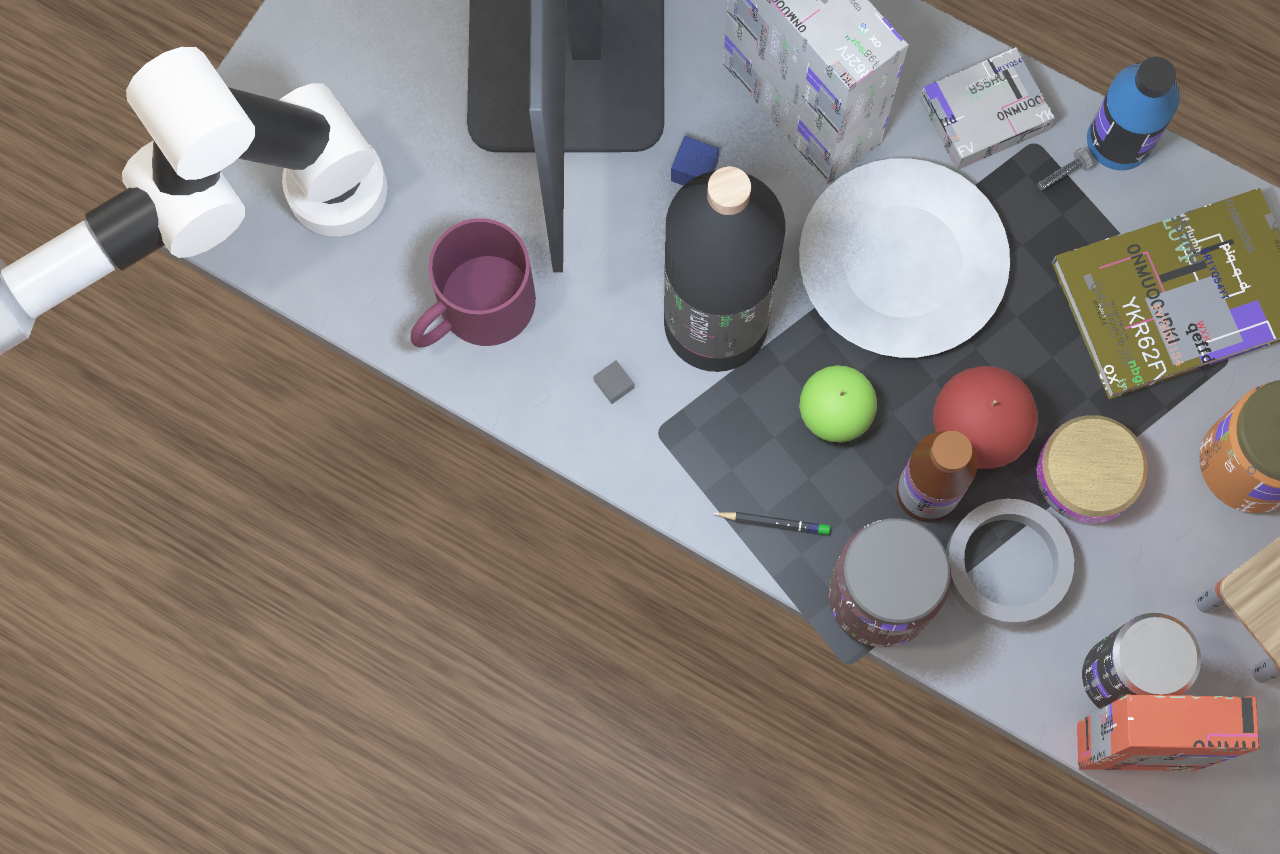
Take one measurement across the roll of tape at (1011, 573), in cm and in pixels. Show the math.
Actual size ≈ 10.3 cm
Endpoints: (1003, 499), (1017, 625)
Size in pixels = √((1017 - 1003)² + (625 - 499)²) = 127 px
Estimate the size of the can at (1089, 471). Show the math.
Actual size ≈ 9.0 cm
Endpoints: (1053, 508), (1130, 430)
Size in pixels = √((1130 - 1053)² + (508 - 430)²) = 110 px
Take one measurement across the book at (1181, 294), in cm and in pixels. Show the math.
Actual size ≈ 12.9 cm
Endpoints: (1157, 222), (1205, 366)
Size in pixels = √((1205 - 1157)² + (366 - 222)²) = 152 px
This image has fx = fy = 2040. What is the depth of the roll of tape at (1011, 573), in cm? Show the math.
Depth = focal length × actual size / size in pixels = 2040 × 10.3 / 127 = 165.4 cm
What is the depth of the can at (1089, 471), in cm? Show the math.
Depth = focal length × actual size / size in pixels = 2040 × 9.0 / 110 = 166.9 cm
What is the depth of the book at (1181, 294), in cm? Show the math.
Depth = focal length × actual size / size in pixels = 2040 × 12.9 / 152 = 173.1 cm
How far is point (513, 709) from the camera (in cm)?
254.2
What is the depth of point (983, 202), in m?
1.73
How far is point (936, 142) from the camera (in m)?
1.76
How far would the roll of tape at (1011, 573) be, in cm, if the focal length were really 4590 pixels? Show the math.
Depth = focal length × actual size / size in pixels = 4590 × 10.3 / 127 = 372.3 cm
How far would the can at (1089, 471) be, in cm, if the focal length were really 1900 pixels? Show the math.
Depth = focal length × actual size / size in pixels = 1900 × 9.0 / 110 = 155.5 cm
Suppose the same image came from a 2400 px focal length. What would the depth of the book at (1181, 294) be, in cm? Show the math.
Depth = focal length × actual size / size in pixels = 2400 × 12.9 / 152 = 203.7 cm
